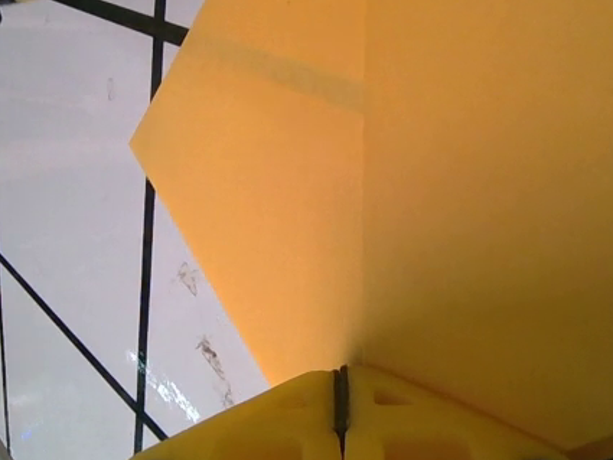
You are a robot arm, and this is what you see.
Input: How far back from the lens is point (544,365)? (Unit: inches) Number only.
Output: 2.8
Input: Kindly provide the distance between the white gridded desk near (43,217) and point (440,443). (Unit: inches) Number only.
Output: 5.8
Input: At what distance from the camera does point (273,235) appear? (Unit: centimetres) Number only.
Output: 10.3
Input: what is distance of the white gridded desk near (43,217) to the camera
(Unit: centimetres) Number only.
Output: 17.7
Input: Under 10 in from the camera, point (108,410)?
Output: Yes.
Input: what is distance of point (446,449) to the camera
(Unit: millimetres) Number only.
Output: 71
